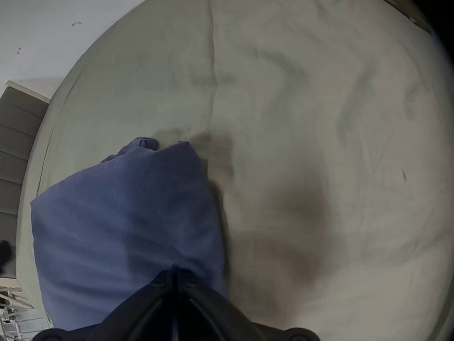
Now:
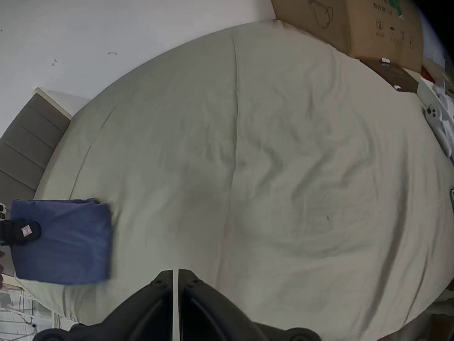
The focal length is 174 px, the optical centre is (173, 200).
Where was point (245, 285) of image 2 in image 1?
hidden
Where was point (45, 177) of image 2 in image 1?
[28, 169]
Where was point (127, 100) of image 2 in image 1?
[91, 63]
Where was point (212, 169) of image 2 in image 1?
[178, 105]
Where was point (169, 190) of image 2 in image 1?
[116, 154]
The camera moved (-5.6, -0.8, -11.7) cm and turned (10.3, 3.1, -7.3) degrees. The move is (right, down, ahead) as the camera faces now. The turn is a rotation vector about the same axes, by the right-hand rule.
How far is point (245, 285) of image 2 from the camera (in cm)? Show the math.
Match in image 1: hidden, so can't triangulate
Estimated depth: about 18.0 cm
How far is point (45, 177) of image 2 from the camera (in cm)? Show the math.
Match in image 1: (28, 169)
Lens distortion: too large to triangulate
Estimated depth: about 75.2 cm
